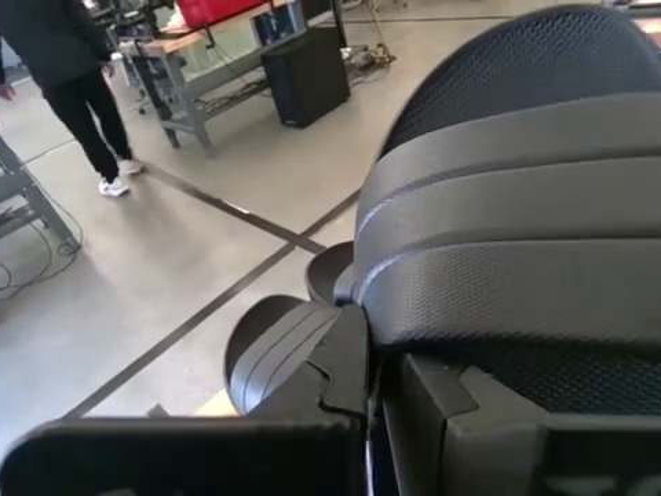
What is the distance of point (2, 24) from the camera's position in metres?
2.238

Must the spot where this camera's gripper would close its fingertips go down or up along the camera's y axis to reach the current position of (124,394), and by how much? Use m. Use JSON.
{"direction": "down", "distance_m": 0.549}

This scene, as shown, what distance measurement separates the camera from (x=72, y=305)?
89.56 inches

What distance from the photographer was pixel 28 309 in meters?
2.333

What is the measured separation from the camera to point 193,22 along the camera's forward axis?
2.837m

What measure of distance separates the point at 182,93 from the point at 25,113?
281.5cm

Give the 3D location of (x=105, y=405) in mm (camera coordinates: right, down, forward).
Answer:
(-863, 606, 1713)

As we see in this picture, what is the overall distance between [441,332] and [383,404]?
2.3cm

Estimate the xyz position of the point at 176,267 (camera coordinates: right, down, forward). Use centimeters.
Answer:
(-78.9, 10.3, 231.1)

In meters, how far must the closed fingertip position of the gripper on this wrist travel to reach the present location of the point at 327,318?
0.204

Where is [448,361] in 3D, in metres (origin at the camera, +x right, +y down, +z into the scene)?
(0.020, 0.019, 0.074)

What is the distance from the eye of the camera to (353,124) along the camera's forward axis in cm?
316.2

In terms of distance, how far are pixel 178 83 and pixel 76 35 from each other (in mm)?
656

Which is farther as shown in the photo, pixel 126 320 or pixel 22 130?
pixel 22 130

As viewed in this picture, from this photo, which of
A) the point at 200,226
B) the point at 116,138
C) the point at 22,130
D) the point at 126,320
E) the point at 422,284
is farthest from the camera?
the point at 22,130

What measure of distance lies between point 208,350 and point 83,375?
55.4cm

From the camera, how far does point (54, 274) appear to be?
8.333 ft

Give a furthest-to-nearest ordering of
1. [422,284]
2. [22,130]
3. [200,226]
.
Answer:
[22,130] > [200,226] > [422,284]

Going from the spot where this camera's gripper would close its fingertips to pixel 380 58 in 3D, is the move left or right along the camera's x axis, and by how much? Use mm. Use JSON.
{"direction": "right", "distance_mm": 417}

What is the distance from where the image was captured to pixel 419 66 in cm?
374.2

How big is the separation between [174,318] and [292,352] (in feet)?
6.117

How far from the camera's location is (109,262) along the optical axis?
2509 millimetres

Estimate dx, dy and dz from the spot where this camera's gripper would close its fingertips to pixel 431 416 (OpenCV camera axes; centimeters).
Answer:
(0.2, 0.4, -4.6)

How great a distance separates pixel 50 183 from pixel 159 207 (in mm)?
1389

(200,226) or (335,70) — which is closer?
(200,226)

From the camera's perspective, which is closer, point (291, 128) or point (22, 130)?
point (291, 128)

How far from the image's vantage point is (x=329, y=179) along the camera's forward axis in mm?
2638
